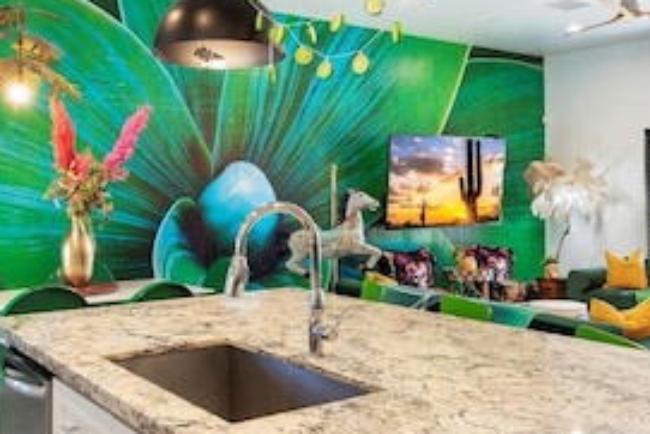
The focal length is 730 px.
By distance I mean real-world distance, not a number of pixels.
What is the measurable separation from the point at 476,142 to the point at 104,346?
20.1ft

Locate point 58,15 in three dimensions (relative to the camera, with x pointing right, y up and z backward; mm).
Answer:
(-1964, 1500, -5359)

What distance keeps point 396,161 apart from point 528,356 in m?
5.38

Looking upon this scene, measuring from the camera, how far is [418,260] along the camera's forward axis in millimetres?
7095

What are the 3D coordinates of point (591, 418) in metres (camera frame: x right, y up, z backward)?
(0.49, -0.37, -1.35)

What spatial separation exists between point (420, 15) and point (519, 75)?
2319 millimetres

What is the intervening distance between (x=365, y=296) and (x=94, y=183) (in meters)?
1.77

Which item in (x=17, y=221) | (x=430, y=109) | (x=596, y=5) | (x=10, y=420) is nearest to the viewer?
(x=10, y=420)

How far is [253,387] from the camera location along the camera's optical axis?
6.89 ft

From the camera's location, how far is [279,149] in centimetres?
659

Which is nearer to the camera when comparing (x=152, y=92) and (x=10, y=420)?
(x=10, y=420)

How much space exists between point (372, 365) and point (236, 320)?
0.79 m

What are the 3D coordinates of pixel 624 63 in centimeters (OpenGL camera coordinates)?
(328, 168, -779)

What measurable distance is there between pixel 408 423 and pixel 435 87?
6.60 metres

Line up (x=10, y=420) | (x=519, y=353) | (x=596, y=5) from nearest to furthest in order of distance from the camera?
(x=519, y=353) < (x=10, y=420) < (x=596, y=5)

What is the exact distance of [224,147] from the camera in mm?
6270

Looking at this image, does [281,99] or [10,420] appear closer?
[10,420]

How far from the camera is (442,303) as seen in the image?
10.9ft

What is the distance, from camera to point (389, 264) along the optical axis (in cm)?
715

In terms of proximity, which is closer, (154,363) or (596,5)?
(154,363)

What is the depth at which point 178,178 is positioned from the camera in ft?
19.7

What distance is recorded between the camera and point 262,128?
6475 millimetres

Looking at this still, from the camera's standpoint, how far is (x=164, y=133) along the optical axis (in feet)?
19.4
